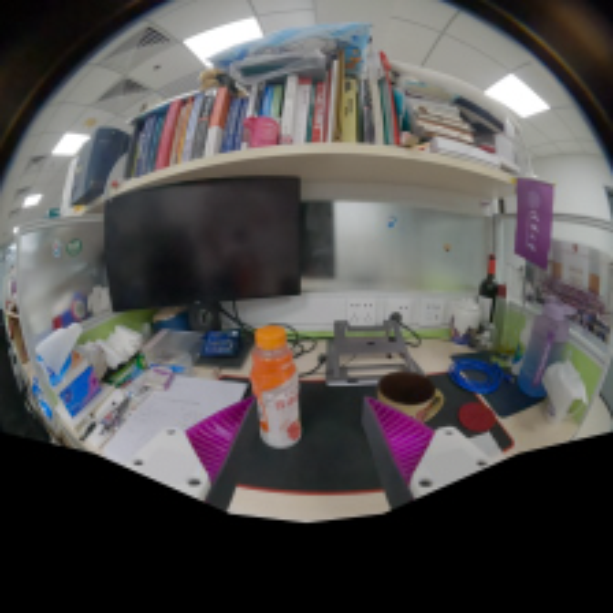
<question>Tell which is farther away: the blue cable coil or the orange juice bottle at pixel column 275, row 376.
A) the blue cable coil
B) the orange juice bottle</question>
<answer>A)</answer>
